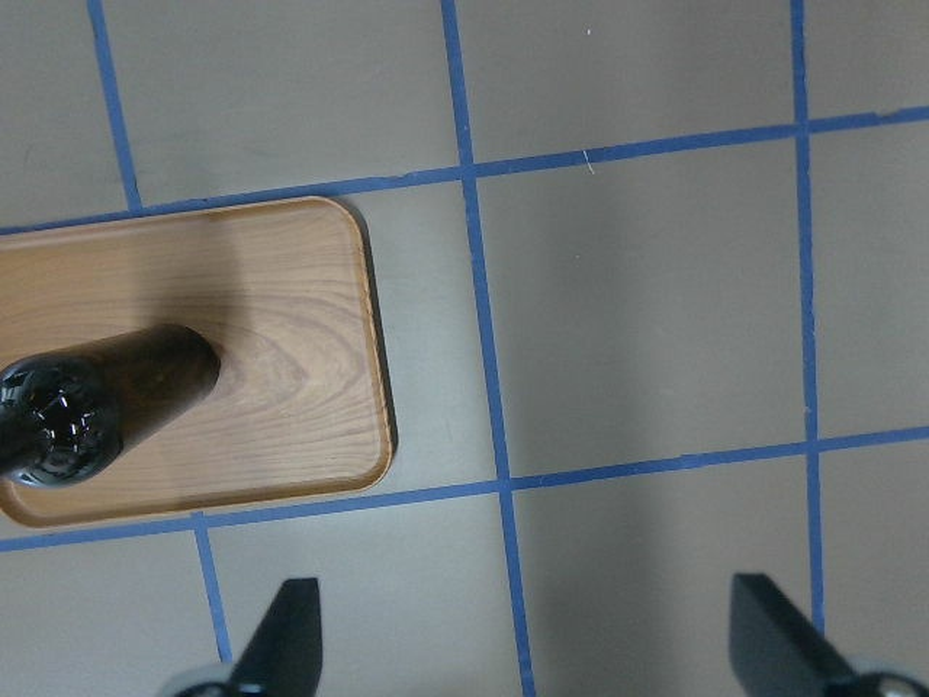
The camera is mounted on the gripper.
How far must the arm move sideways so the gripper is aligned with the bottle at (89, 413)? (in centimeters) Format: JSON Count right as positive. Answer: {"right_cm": -20.8}
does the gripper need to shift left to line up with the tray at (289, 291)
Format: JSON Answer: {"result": true}
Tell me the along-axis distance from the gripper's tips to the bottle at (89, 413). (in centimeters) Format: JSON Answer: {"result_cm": 18.6}
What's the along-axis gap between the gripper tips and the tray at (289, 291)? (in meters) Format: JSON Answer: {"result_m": 0.343}
